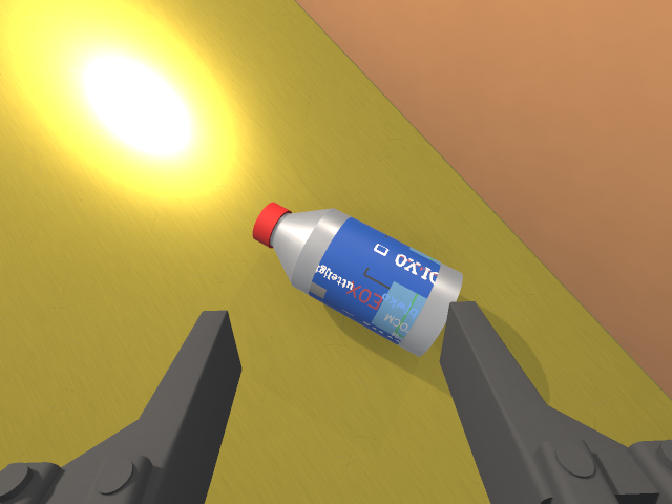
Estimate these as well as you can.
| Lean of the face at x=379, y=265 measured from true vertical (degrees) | 79 |
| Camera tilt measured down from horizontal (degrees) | 79 |
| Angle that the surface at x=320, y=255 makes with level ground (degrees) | 11 |
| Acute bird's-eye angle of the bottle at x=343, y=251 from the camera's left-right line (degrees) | 29 |
